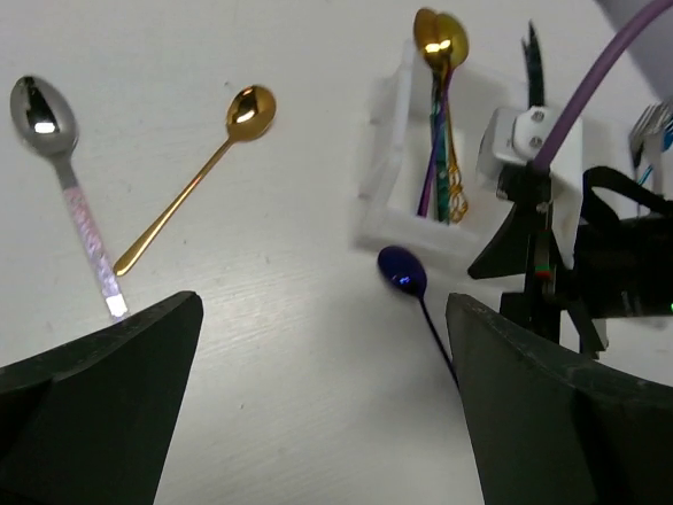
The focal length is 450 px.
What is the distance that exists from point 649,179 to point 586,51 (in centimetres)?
25.8

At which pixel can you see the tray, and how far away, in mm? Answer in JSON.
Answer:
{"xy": [381, 191], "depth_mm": 370}

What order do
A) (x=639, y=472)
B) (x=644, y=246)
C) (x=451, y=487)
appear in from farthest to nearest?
(x=451, y=487) → (x=644, y=246) → (x=639, y=472)

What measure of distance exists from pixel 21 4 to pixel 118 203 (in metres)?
0.209

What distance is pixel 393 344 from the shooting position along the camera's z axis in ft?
1.281

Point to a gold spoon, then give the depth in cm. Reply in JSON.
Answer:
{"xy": [198, 179], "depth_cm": 38.6}

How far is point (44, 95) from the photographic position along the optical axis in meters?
0.347

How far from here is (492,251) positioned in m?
0.340

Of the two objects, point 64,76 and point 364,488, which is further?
point 64,76

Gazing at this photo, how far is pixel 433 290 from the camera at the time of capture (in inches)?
16.56

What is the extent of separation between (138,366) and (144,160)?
12.44 inches

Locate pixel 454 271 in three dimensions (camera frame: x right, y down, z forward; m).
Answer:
(0.113, 0.018, 0.434)

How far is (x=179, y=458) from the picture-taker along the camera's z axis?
31.5cm

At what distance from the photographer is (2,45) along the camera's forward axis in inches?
14.84

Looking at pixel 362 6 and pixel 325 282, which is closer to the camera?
pixel 325 282

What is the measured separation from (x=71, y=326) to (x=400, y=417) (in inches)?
10.29

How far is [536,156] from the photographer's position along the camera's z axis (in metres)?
0.207

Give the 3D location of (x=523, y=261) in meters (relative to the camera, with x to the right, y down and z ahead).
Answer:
(0.140, 0.006, 0.336)

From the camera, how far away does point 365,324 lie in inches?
15.35

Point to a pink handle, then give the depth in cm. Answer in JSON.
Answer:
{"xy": [48, 122], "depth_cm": 34.6}
